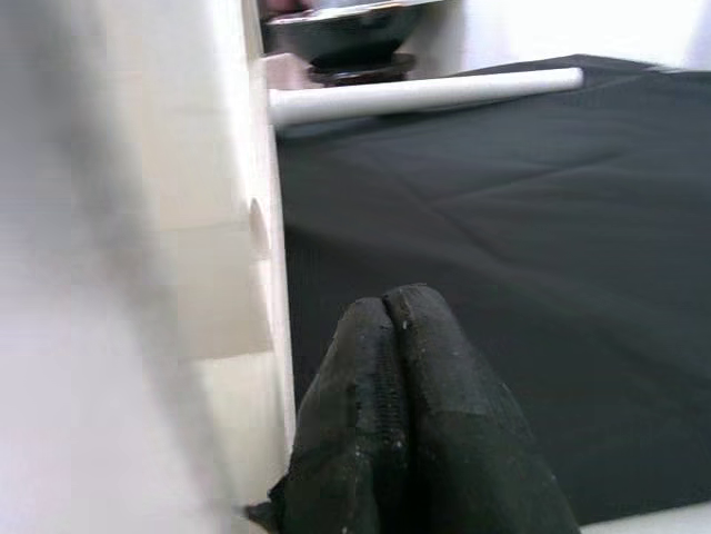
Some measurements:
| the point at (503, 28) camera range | 934 mm |
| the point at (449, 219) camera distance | 322 mm |
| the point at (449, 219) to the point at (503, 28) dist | 800 mm |
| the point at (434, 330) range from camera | 72 mm |
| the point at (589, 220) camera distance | 306 mm |
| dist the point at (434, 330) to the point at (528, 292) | 190 mm |
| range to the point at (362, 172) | 405 mm |
